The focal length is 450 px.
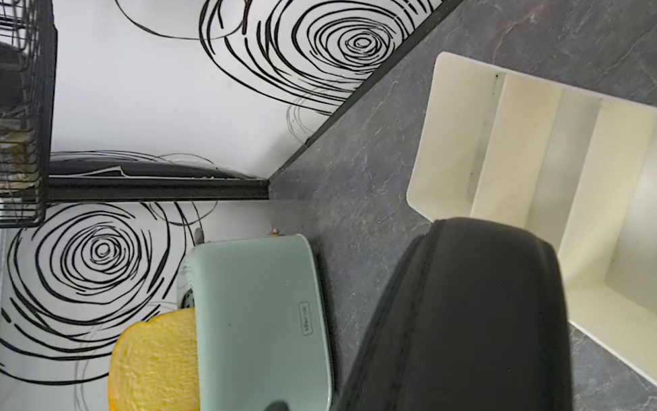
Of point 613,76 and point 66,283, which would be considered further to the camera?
point 66,283

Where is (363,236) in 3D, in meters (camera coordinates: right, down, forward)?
(0.057, 0.040, 0.670)

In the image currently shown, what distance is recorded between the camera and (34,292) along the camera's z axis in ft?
2.695

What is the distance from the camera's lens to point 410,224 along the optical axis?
21.26 inches

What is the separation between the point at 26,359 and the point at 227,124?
444 millimetres

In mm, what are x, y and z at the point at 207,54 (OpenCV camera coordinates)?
(-141, -175, 582)

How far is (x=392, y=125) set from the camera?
23.23 inches

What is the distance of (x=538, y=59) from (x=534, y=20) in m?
0.037

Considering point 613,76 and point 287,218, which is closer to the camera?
point 613,76

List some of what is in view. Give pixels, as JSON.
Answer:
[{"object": "tray", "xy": [450, 134]}]

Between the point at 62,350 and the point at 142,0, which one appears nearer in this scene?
the point at 142,0

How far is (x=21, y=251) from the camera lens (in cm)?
81.4

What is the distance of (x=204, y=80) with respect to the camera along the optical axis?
25.12 inches

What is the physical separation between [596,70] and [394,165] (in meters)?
0.293

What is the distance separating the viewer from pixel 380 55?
0.567 metres

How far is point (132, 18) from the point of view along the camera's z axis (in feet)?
1.726

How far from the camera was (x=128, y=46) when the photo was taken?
0.570m

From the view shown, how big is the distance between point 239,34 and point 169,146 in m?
0.330
